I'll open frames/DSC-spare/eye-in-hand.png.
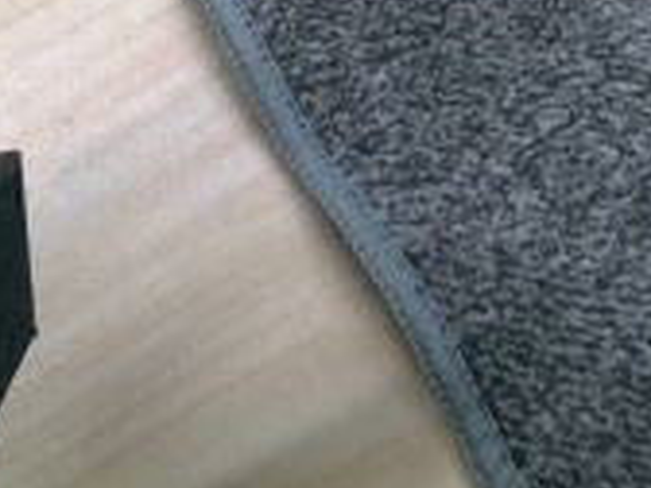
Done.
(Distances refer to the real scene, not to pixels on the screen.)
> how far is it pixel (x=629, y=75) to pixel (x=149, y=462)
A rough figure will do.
around 10 cm
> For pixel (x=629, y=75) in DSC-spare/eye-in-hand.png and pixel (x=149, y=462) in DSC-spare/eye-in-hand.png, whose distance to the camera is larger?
pixel (x=629, y=75) in DSC-spare/eye-in-hand.png
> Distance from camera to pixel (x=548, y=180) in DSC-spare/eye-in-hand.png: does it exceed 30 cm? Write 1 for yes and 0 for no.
0
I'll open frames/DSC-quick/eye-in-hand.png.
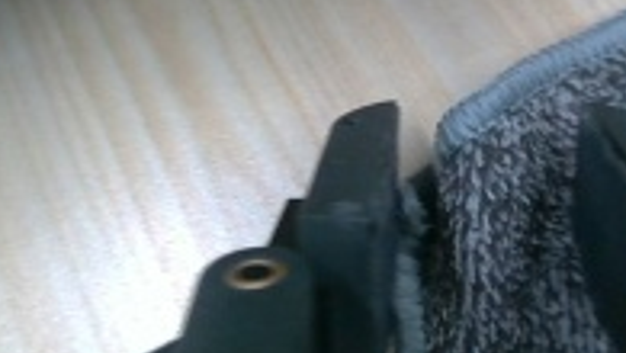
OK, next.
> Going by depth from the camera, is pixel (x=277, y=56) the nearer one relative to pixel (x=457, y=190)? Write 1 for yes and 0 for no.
0
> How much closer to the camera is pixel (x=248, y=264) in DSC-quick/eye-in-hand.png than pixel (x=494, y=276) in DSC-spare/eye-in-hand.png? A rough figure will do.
6 cm
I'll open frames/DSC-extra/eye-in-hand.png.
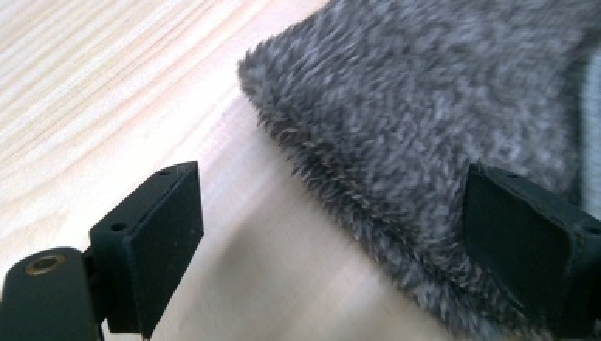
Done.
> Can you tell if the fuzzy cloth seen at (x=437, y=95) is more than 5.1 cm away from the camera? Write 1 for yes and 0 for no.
1
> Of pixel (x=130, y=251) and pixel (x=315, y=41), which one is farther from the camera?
pixel (x=315, y=41)
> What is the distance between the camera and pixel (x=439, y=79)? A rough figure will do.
around 10 cm
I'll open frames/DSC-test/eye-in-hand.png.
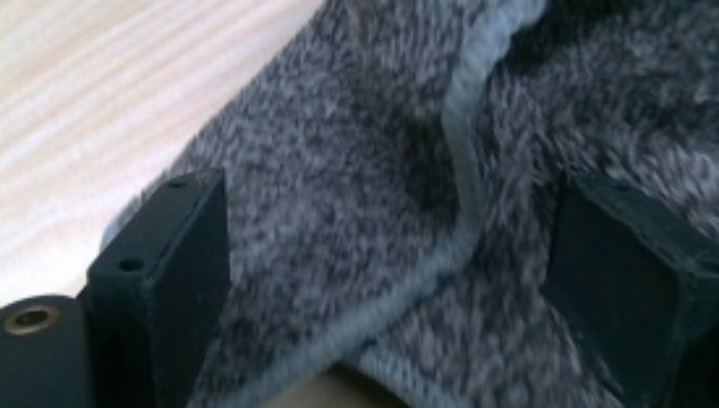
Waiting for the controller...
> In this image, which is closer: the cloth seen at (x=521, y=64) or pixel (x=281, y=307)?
pixel (x=281, y=307)
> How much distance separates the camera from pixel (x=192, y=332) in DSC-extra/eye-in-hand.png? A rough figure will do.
around 11 cm
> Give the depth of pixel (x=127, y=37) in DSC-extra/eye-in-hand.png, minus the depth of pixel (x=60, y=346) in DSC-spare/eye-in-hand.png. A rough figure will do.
2 cm
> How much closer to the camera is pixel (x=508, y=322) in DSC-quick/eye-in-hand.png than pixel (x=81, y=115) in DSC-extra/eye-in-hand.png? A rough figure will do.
5 cm
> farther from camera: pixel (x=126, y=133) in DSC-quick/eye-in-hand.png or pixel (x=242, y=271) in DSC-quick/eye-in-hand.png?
pixel (x=126, y=133) in DSC-quick/eye-in-hand.png
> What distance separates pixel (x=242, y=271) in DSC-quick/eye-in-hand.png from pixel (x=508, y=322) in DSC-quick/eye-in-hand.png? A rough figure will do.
around 4 cm
